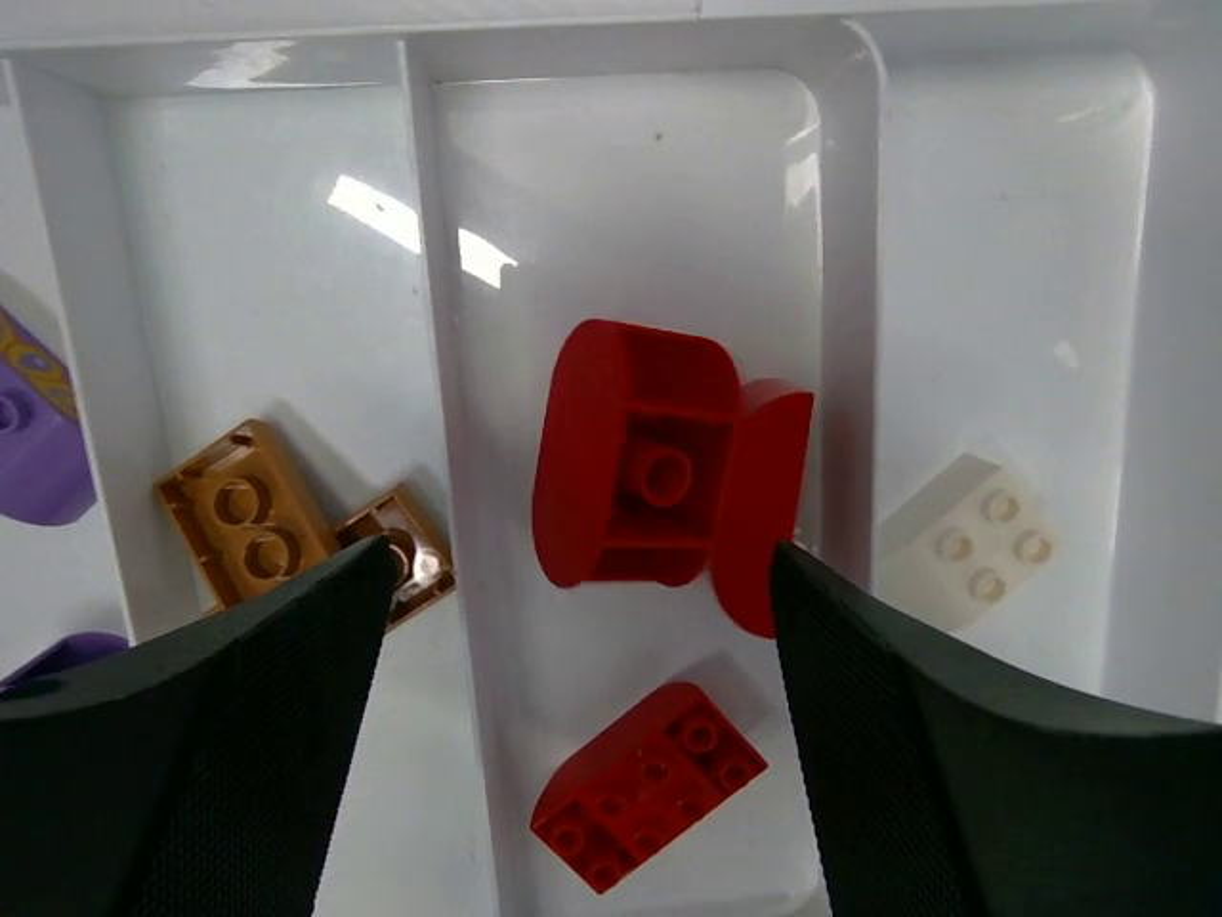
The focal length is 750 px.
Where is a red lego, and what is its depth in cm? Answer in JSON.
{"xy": [673, 759], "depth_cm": 20.7}
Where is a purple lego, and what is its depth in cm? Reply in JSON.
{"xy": [44, 463], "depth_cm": 18.1}
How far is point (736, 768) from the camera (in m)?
0.211
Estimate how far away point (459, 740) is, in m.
0.223
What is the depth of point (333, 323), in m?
0.194
